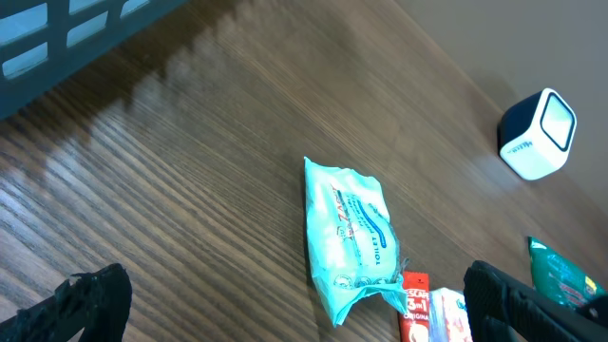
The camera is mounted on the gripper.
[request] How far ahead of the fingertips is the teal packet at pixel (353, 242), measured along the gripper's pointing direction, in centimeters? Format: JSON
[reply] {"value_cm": 9.6}
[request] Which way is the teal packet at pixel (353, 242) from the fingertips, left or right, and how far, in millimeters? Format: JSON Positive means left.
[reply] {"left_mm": -34}
